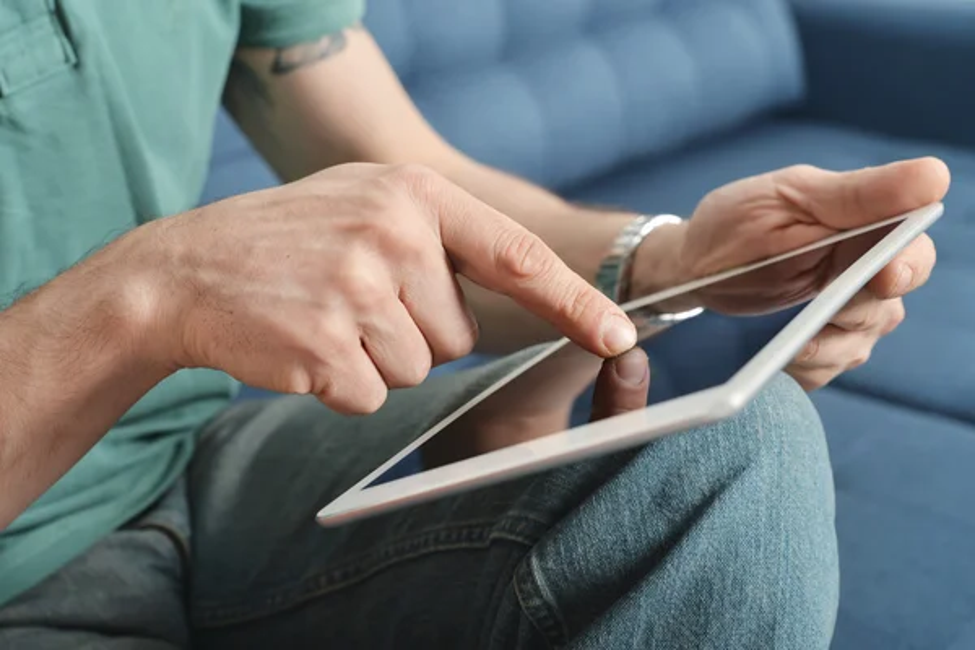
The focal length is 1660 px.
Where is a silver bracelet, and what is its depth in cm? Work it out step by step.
Position in the image: (624, 267)
Edge pixels: (629, 223), (644, 325)
Size in the image = √((644 - 629)² + (325 - 223)²) = 103 px
Actual size ≈ 5.2 cm
Distance from the camera = focal length × actual size / size in the image = 1660 × 5.2 / 103 = 83.8 cm
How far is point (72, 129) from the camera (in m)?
0.773
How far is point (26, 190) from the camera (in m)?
0.761
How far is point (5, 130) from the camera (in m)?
0.752
